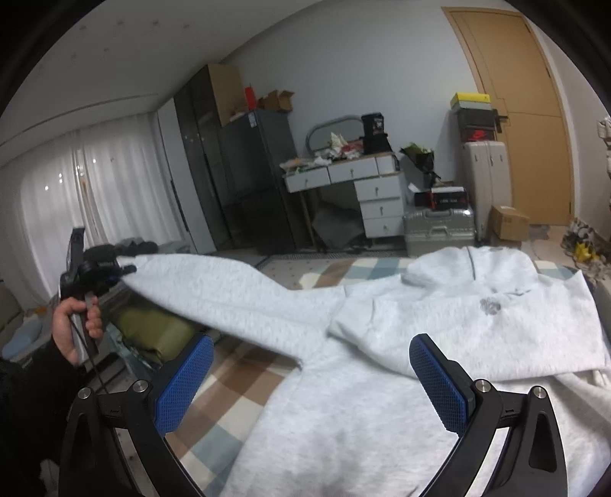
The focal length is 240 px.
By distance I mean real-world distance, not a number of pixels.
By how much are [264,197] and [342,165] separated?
0.702 metres

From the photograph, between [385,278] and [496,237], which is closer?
[385,278]

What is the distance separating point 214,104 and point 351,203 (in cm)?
164.8

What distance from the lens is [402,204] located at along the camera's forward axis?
145.4 cm

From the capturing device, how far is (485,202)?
1.150 metres

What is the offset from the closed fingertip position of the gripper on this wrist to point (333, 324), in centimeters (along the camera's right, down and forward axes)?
(3.3, 5.2, 21.5)

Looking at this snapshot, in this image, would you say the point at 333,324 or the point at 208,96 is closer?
the point at 333,324

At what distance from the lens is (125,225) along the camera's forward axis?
2.066m

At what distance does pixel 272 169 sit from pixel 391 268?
1.496m

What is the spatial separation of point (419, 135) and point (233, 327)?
6.250 feet

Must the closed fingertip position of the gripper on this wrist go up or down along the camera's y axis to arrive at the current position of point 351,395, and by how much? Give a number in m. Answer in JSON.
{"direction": "down", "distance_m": 0.124}

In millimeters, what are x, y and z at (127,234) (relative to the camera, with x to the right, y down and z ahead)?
(-2127, -358, 2097)

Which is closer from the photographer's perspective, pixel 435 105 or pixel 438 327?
pixel 438 327

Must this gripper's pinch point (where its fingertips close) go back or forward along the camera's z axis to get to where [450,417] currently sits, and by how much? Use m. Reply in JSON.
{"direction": "back", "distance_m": 0.066}

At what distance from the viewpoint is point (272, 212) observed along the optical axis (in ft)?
6.207

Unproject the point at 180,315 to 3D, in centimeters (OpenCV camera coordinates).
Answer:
(-19.8, 7.6, 31.3)

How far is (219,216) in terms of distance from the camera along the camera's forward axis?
2298 millimetres

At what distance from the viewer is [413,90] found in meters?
1.346

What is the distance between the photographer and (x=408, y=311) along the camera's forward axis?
36.6cm

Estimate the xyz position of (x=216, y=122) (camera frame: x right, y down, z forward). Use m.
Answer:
(-0.915, -1.377, 1.828)

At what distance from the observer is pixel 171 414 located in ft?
0.209

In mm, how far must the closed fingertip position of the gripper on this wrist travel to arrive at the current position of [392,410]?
184

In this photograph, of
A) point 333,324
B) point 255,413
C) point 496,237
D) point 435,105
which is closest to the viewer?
point 255,413

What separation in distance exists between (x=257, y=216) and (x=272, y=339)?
1808 mm

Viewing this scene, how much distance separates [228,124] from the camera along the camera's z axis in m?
1.693

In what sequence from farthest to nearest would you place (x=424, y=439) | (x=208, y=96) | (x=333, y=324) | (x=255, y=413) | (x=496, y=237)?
(x=208, y=96) > (x=496, y=237) > (x=333, y=324) > (x=255, y=413) > (x=424, y=439)

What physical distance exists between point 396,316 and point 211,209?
238.1cm
